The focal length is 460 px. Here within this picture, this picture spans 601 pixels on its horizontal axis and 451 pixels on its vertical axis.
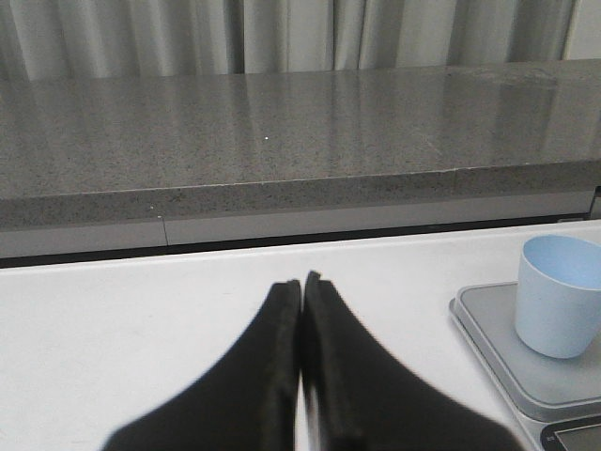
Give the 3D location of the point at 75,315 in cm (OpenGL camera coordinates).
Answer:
(-24.2, -11.9, -49.8)

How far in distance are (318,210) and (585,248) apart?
30.5cm

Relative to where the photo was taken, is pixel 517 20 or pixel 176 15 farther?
pixel 517 20

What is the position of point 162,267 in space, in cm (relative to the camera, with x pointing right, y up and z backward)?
(-17.2, -7.8, -57.2)

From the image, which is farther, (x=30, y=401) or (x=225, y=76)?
(x=225, y=76)

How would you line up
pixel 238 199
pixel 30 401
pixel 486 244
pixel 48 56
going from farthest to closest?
pixel 48 56
pixel 486 244
pixel 238 199
pixel 30 401

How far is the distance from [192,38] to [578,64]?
3.054ft

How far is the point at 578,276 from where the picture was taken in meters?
0.39

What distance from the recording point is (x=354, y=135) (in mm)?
706

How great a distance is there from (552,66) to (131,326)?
3.622ft

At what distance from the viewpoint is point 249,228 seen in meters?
0.60

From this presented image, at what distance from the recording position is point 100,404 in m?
0.40

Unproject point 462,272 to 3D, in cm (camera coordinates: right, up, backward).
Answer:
(19.3, -8.2, -55.5)

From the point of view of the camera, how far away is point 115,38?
1.04 m

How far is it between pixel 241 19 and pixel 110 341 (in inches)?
32.12

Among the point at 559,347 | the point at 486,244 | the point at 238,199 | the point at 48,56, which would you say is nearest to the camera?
the point at 559,347

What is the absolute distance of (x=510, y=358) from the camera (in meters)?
0.39

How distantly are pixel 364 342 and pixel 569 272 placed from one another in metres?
0.37

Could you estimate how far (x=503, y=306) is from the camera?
443 millimetres

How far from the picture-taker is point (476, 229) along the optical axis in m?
0.65

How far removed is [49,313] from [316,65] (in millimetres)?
816

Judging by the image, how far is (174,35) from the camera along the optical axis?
3.434 feet

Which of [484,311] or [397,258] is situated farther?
[397,258]
